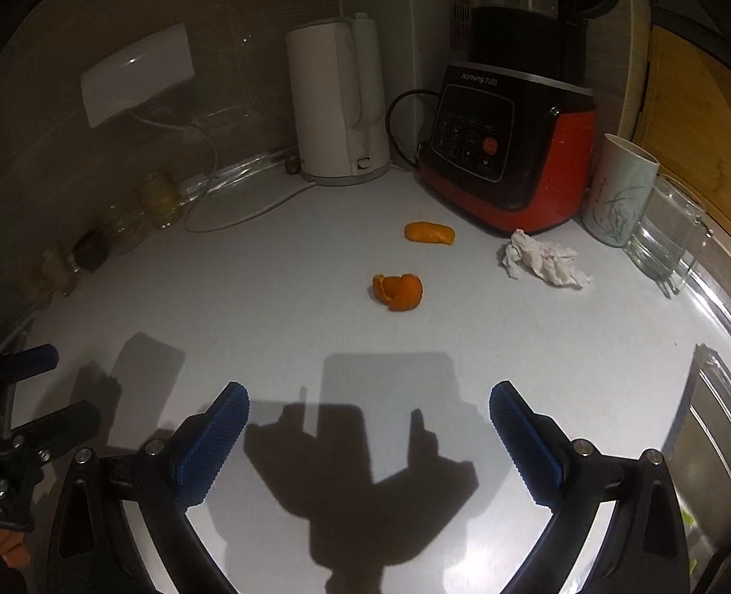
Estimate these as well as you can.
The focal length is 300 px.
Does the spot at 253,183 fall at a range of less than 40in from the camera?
yes
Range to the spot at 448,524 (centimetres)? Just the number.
13.5
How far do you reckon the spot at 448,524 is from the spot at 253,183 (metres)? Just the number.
0.525
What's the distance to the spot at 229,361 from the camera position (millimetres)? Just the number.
226
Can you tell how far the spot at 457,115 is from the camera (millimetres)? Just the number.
284
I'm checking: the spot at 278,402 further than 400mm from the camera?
no
